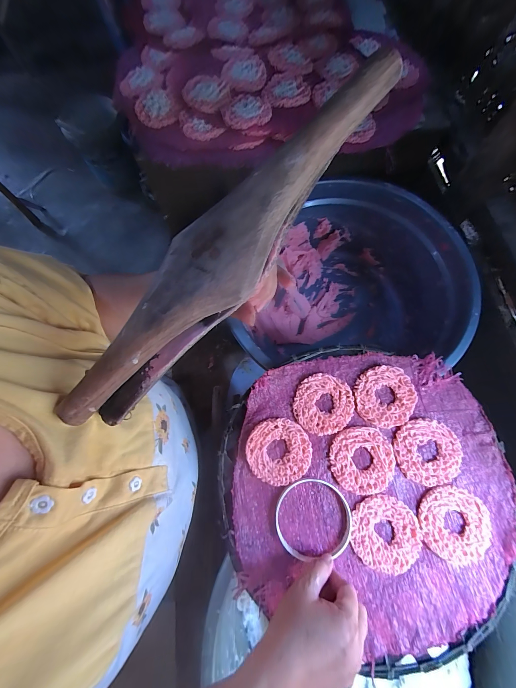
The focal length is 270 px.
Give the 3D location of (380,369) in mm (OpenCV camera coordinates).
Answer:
(168, 35, 370)

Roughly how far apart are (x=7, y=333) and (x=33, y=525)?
132mm

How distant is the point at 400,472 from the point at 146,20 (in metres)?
0.916

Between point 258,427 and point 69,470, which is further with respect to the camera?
point 258,427

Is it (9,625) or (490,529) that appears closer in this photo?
(9,625)

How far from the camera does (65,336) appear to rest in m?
0.241

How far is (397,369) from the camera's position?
36.8cm

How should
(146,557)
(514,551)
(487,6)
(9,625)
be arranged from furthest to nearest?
(487,6)
(514,551)
(146,557)
(9,625)

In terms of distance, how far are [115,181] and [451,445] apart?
1879 millimetres

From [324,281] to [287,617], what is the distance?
568mm

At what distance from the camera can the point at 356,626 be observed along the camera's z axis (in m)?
0.236

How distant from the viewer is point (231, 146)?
431 mm

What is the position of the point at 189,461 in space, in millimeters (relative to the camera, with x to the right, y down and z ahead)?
(-87, 151, 344)

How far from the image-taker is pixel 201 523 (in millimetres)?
520

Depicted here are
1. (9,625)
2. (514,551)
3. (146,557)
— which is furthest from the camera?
(514,551)

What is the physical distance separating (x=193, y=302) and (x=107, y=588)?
22.9cm

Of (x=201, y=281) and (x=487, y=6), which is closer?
(x=201, y=281)

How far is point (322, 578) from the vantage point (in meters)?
0.270

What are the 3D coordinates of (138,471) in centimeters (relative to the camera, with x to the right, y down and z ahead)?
(-11.4, 12.2, 25.7)

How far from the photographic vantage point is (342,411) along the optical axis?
0.357 meters

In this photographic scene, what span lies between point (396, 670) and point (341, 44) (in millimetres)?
891

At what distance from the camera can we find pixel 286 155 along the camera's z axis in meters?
0.168

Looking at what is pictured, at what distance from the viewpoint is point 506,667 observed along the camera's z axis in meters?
0.368
